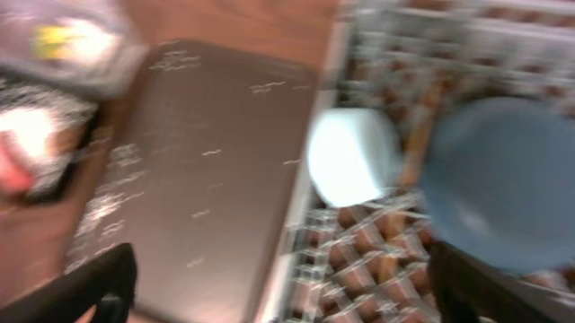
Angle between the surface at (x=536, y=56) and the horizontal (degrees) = 50 degrees
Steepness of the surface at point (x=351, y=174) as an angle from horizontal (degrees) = 36 degrees
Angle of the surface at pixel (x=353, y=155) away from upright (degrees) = 71 degrees
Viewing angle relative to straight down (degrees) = 14 degrees
